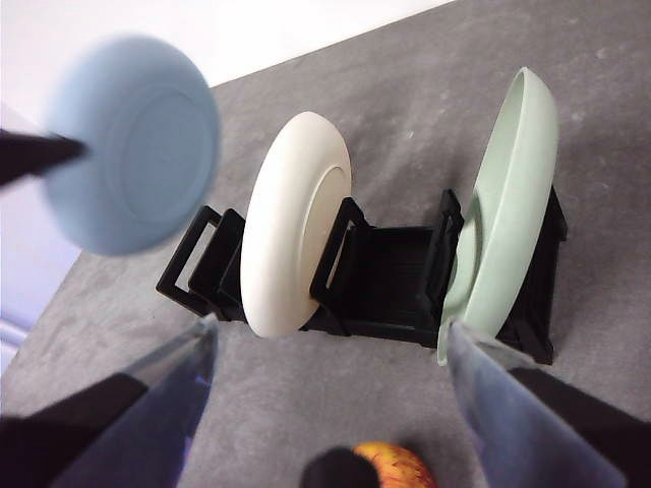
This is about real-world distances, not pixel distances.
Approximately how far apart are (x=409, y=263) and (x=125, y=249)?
252 millimetres

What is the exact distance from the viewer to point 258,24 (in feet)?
2.702

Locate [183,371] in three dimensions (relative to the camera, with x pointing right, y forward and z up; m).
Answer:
(-0.034, 0.104, -0.029)

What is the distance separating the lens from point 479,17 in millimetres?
613

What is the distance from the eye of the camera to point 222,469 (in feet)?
1.405

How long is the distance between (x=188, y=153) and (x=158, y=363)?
286 millimetres

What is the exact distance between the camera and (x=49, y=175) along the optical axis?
0.269 metres

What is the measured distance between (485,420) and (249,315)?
0.250 m

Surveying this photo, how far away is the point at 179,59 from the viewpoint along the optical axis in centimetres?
32.9

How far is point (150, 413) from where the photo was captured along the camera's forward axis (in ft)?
0.297

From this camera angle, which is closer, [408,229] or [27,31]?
[408,229]

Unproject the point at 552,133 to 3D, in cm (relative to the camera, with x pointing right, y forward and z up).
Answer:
(11.4, 23.9, 5.7)

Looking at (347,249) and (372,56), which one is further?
(372,56)

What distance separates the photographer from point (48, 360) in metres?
0.713

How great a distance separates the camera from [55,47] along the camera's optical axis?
3.382 feet

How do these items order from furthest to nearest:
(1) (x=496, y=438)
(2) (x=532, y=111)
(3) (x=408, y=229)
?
(3) (x=408, y=229)
(2) (x=532, y=111)
(1) (x=496, y=438)

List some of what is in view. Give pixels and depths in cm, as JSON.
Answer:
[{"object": "plate", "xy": [132, 158], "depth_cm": 31.3}, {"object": "rack", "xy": [376, 285], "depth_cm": 45.1}]

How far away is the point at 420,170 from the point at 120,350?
1.518 feet
